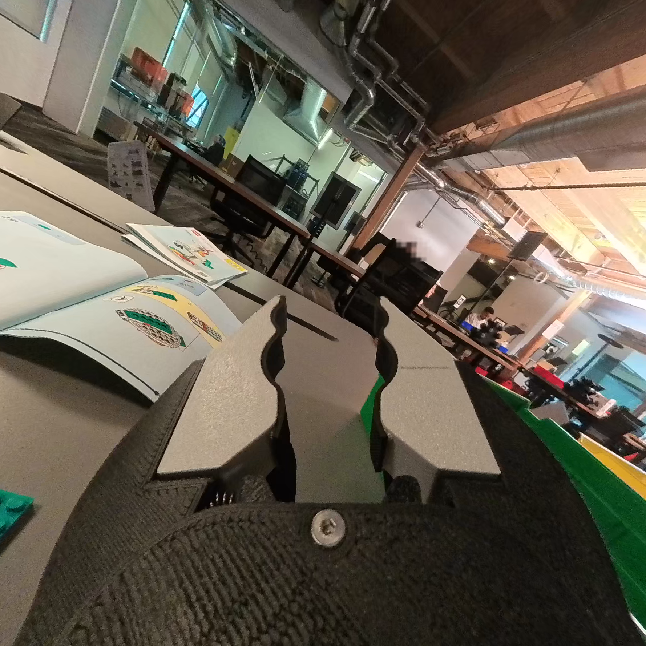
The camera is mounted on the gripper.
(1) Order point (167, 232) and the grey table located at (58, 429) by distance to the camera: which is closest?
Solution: The grey table located at (58, 429).
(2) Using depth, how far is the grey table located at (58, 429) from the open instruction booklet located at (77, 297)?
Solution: Approximately 125 millimeters.
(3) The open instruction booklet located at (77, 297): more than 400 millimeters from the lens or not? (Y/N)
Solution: N.
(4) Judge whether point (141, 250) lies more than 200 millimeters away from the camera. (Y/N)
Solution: Y.
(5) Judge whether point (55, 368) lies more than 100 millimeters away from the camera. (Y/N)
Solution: Y.
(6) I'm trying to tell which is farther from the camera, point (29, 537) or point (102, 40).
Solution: Point (102, 40).
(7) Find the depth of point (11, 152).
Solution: Approximately 417 millimeters.
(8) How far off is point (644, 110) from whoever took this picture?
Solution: Approximately 1969 millimeters.
